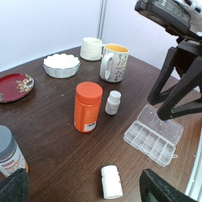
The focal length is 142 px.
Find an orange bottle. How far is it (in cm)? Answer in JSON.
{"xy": [87, 107], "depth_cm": 26.9}
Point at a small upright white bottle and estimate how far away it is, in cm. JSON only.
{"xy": [113, 102], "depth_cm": 34.9}
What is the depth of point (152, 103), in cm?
17.8
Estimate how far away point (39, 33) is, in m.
0.572
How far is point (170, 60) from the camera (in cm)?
14.7
